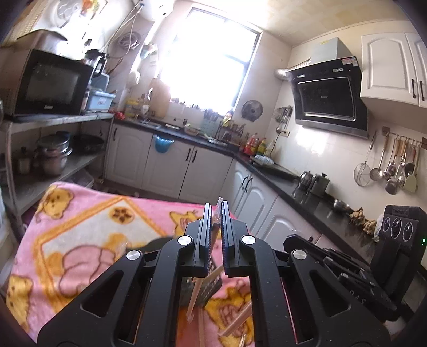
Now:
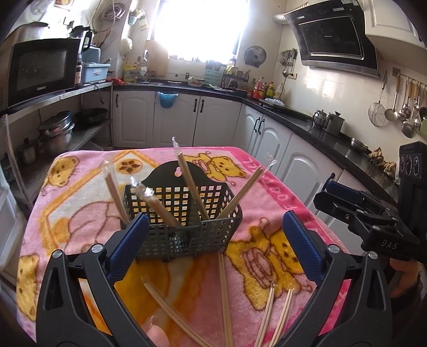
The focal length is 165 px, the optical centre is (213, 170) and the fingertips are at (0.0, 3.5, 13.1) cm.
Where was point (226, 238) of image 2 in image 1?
[206, 297]
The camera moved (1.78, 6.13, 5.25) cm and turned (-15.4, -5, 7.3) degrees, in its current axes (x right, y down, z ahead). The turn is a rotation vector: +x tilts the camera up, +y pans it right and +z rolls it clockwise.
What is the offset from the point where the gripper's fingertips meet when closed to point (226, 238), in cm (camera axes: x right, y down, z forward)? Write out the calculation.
Match in image 1: (206, 297)
Lens distortion: too large to triangulate
Depth by eye ≈ 27.0 cm
Right of the camera ≈ 2.3 cm
Down from the camera ≈ 11.9 cm
From the fingertips = (right, down, depth) − fingertips = (2.3, 11.9, 27.0) − (0.0, 3.5, 13.1) = (2.3, 8.4, 13.9) cm
If I closed now, would that point be between the fingertips? no
